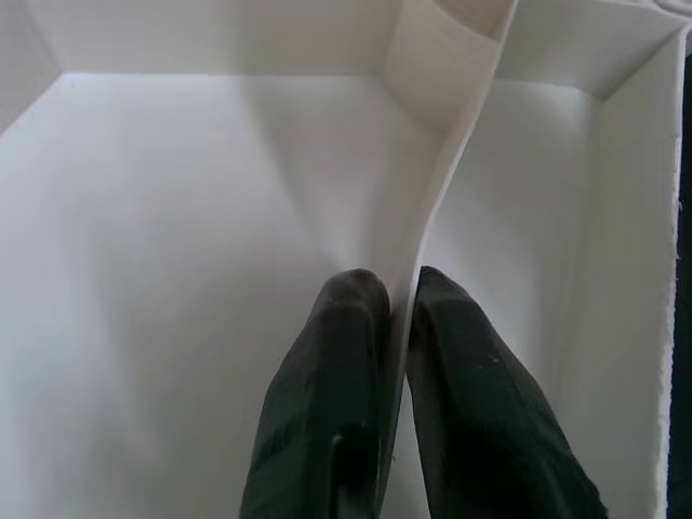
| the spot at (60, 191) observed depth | 13 centimeters |
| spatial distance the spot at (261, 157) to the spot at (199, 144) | 2 centimeters |
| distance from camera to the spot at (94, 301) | 12 centimeters |
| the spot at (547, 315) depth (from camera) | 12 centimeters |
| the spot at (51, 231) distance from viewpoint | 12 centimeters |
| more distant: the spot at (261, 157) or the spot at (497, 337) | the spot at (261, 157) |
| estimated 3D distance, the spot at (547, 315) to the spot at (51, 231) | 14 centimeters |
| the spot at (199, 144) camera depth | 14 centimeters |
